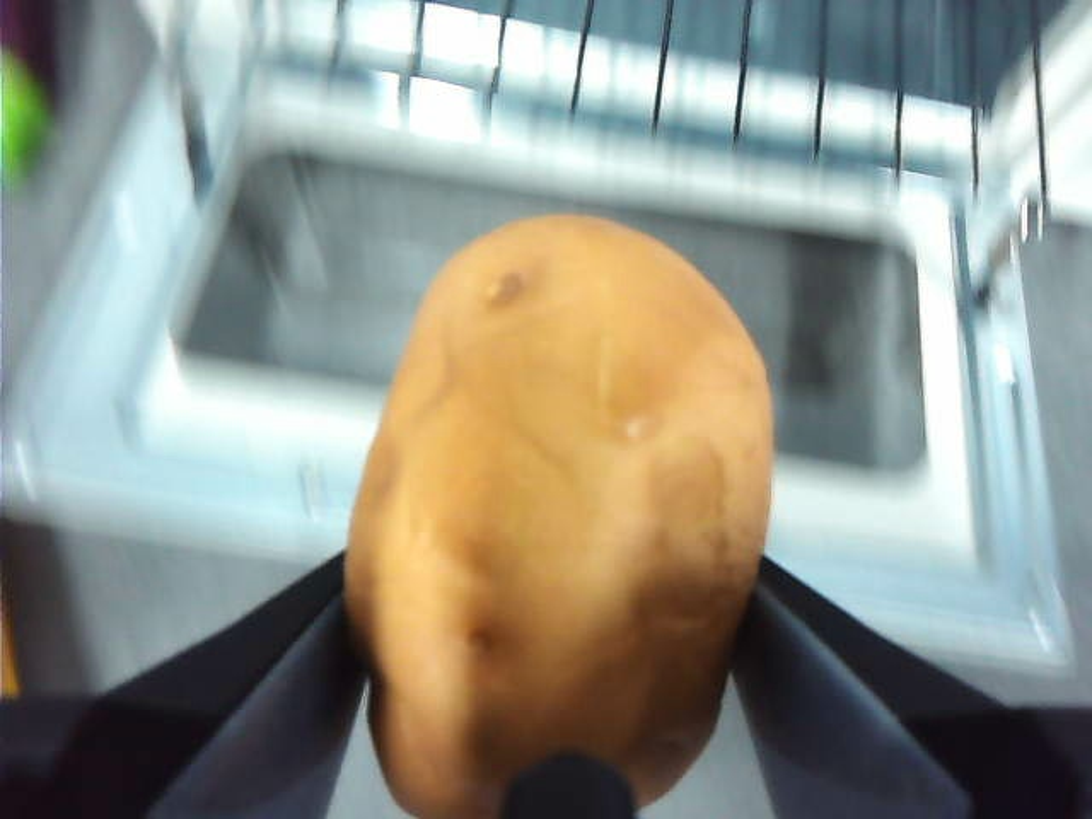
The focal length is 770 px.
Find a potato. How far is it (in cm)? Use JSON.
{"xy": [565, 512], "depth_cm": 8.1}
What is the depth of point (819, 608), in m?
0.105
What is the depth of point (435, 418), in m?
0.087
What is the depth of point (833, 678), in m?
0.093
